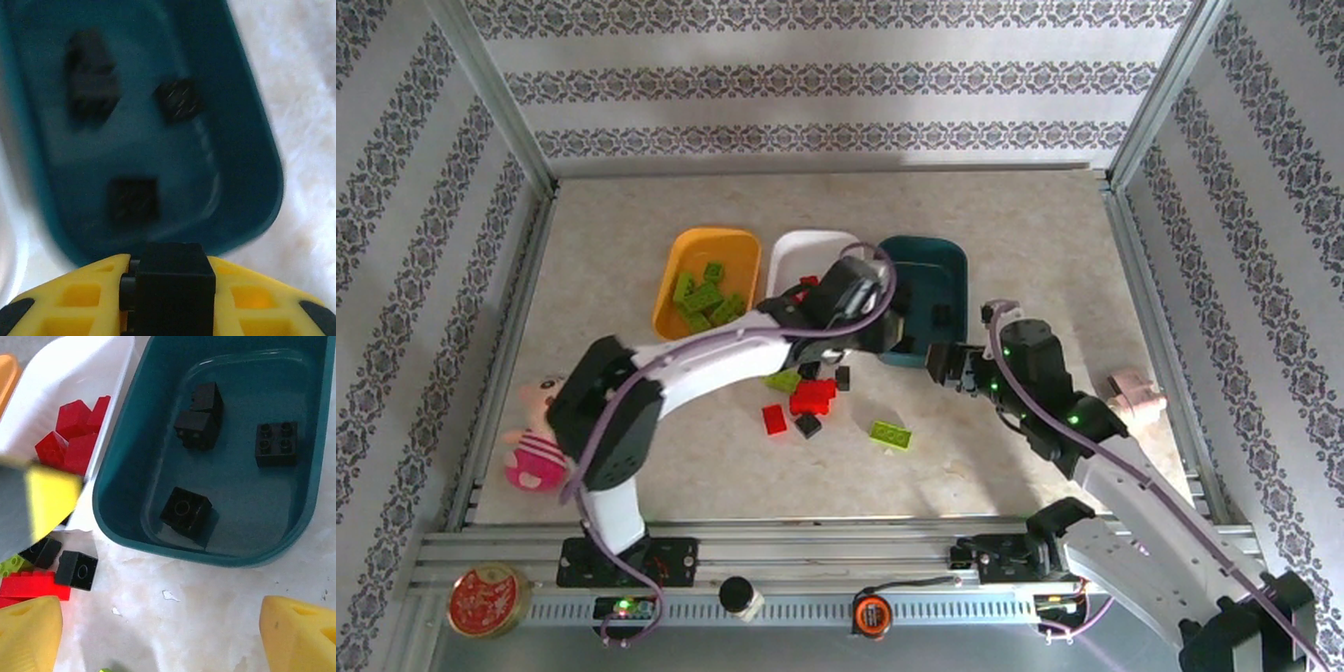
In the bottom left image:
[request] How far do I shift left or right to line up with the dark teal tray @ (x=144, y=442)? Tell me briefly.
[reply] Estimate: 0.014 m to the left.
[request] Along the gripper's pointing direction, how far is the fingertip plane from the dark teal tray @ (x=144, y=442)? Tell me briefly.
[reply] Still 0.220 m.
